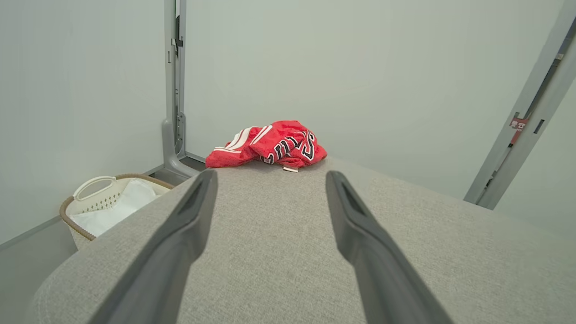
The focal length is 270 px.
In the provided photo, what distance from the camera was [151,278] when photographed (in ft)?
0.20

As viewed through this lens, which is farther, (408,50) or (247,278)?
(408,50)

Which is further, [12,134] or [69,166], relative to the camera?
[69,166]

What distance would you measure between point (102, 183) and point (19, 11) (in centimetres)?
43.3

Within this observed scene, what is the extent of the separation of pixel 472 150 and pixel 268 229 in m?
0.64

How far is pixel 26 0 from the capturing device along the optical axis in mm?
448

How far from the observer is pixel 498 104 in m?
0.66

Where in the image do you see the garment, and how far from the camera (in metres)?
(268, 143), 0.457 metres

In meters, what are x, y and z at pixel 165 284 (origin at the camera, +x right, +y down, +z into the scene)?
(-0.029, 0.029, 0.061)

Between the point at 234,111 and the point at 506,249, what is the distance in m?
0.79

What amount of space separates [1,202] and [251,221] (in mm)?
586

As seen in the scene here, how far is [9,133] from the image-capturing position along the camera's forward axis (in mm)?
483

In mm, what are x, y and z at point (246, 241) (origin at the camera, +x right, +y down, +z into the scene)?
(-48, 92, 307)

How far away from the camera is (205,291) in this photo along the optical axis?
0.25m

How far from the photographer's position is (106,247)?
11.04 inches

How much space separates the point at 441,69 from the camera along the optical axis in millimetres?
679

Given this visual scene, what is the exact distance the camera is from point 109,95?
67.3cm

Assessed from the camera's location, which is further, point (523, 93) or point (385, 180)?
point (523, 93)
